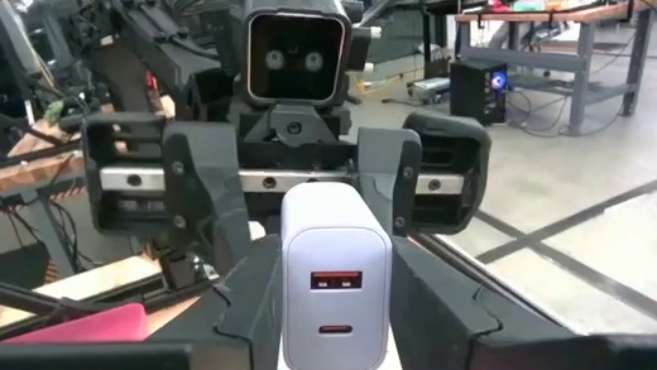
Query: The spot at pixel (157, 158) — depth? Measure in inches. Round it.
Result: The depth is 7 in.
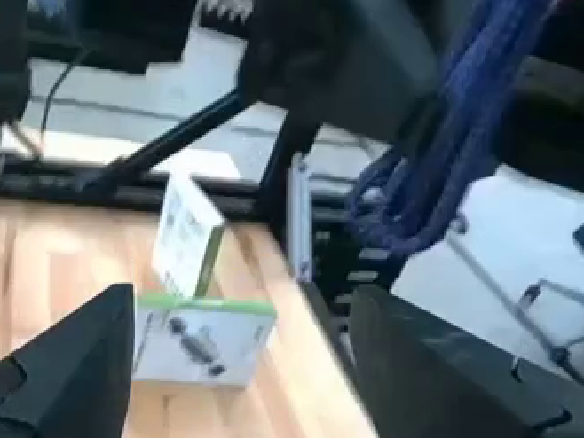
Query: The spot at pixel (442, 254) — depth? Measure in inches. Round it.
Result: The depth is 109 in.
